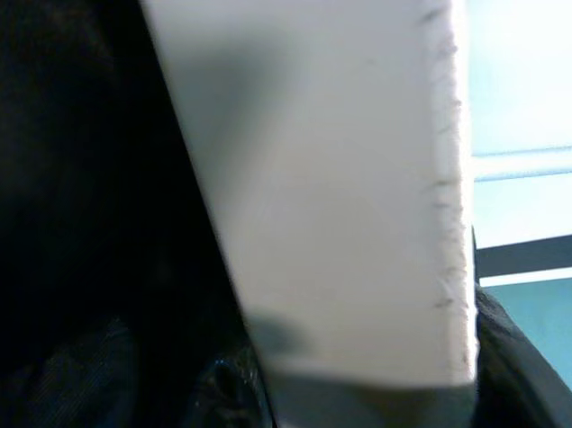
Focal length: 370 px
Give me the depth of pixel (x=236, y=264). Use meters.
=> 0.060
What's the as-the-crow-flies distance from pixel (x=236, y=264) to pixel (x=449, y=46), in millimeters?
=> 46
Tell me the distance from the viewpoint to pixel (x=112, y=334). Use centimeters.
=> 6.7
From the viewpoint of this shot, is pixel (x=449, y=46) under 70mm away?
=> Yes
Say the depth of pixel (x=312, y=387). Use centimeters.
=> 6.4
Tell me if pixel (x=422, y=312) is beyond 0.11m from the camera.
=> No
